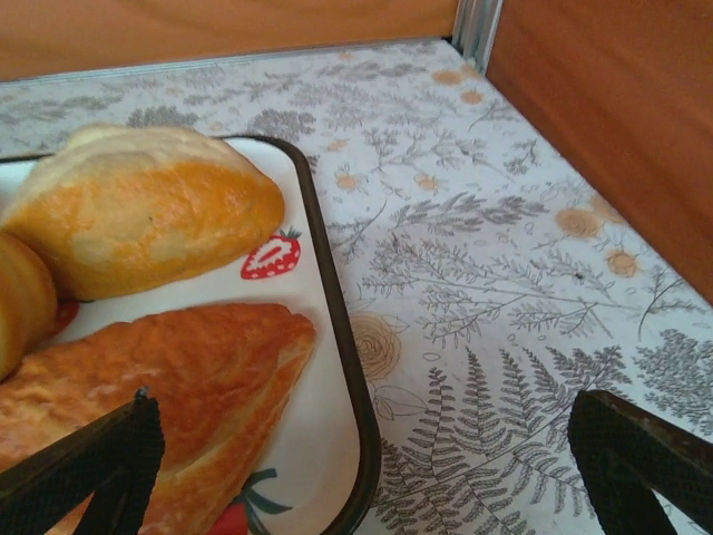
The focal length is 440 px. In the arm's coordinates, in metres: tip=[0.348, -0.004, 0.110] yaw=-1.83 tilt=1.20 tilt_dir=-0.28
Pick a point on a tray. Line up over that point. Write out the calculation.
Tray: at (313, 482)
Going straight down, the gripper lands at: (354, 512)
Offset right in the picture ~ -0.016 m
Offset up in the picture ~ 0.013 m
Picture right, in the arm's axes = (cos(yaw), sin(yaw)) = (cos(-1.83), sin(-1.83)) = (-0.256, -0.967)
Picture up, in the arm's axes = (-sin(yaw), cos(yaw)) = (0.967, -0.256)
Move = offset right * picture right + offset up * picture up = -0.016 * (-0.256, -0.967) + 0.013 * (0.967, -0.256) = (0.017, 0.012) m
Target = tip + move = (0.348, -0.004) + (0.017, 0.012) = (0.365, 0.008) m
Distance to move = sqrt(0.017**2 + 0.012**2) = 0.021 m
Lined up before moving (within 0.02 m)? 0.021 >= 0.02, so no
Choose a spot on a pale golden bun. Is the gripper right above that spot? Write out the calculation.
Pale golden bun: at (132, 211)
Going straight down, the gripper lands at: (354, 512)
Offset right in the picture ~ -0.108 m
Offset up in the picture ~ 0.117 m
Picture right, in the arm's axes = (cos(yaw), sin(yaw)) = (cos(-1.83), sin(-1.83)) = (-0.256, -0.967)
Picture up, in the arm's axes = (-sin(yaw), cos(yaw)) = (0.967, -0.256)
Move = offset right * picture right + offset up * picture up = -0.108 * (-0.256, -0.967) + 0.117 * (0.967, -0.256) = (0.141, 0.074) m
Target = tip + move = (0.348, -0.004) + (0.141, 0.074) = (0.489, 0.070) m
Distance to move = sqrt(0.141**2 + 0.074**2) = 0.159 m
Lined up (within 0.02 m)? 0.159 >= 0.02, so no
